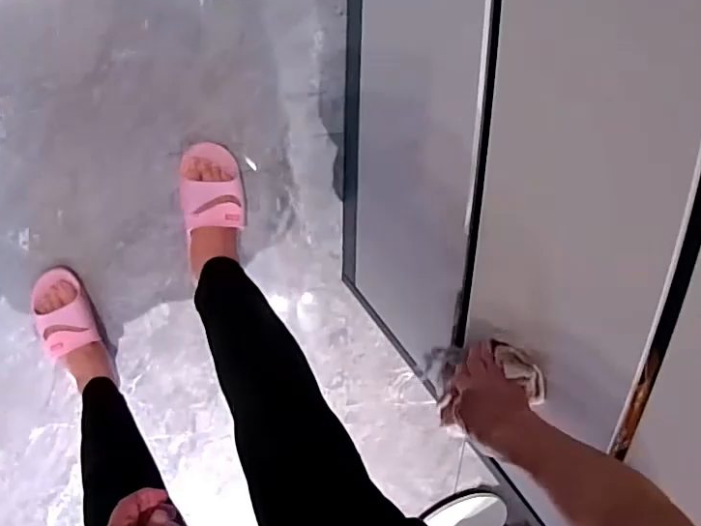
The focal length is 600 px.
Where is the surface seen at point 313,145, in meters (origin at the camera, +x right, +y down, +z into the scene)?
(-0.057, -0.182, 0.909)

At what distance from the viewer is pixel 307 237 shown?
978 mm

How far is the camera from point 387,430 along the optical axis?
1.245 metres

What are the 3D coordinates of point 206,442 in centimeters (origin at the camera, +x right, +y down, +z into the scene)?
(-27.8, 33.9, 108.4)

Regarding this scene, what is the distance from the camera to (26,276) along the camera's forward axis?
0.824m

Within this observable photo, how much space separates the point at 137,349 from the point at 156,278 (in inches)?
5.21

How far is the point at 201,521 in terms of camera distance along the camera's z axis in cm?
115.3

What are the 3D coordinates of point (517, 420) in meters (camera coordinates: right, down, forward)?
(0.141, 0.132, 0.477)

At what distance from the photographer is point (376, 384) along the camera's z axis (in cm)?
118.9

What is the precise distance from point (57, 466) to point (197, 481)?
0.291 m

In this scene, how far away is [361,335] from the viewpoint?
1.150 meters

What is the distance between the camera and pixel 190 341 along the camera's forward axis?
99.6 centimetres

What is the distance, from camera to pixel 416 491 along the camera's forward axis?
54.90 inches

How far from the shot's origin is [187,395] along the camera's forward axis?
3.404ft
